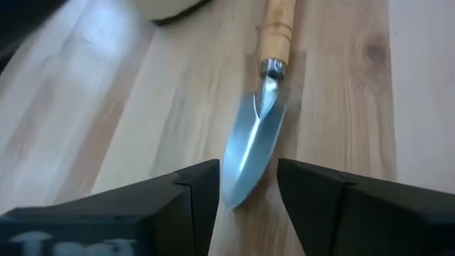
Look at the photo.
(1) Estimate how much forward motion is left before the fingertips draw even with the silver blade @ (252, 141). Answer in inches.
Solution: 0.6 inches.
